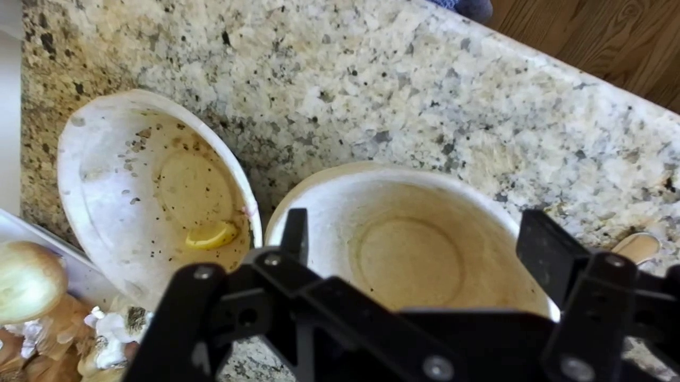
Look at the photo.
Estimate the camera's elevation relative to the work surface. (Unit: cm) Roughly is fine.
Around 28 cm
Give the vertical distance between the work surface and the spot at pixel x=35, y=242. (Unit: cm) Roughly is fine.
Around 3 cm
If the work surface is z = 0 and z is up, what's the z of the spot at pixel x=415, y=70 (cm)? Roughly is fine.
Around 0 cm
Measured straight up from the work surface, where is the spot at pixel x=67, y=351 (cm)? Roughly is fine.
Around 3 cm
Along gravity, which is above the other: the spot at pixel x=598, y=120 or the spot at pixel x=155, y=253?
The spot at pixel x=155, y=253
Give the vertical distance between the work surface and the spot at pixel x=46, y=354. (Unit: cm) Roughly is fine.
Around 5 cm
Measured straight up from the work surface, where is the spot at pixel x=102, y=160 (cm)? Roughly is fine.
Around 3 cm
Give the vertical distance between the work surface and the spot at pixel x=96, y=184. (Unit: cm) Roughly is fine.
Around 4 cm
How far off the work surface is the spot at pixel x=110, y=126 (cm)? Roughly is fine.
Around 4 cm
